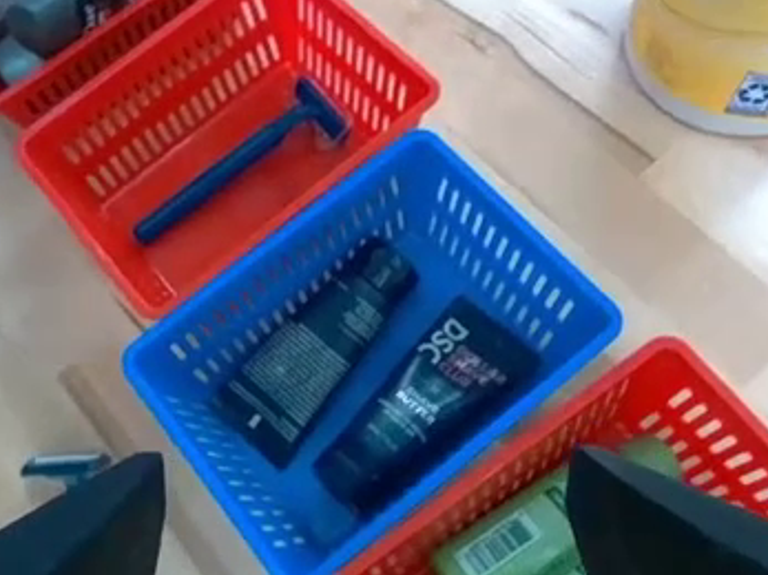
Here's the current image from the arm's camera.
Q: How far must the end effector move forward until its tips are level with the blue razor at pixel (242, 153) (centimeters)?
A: 26.2cm
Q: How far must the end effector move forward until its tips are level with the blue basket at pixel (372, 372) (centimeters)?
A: 19.5cm
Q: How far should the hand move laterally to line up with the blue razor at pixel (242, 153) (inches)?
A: Left 1.8in
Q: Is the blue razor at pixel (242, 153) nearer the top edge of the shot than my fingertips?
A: Yes
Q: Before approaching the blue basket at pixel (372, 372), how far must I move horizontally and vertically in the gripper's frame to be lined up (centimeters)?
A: Right 1.4cm, down 5.6cm
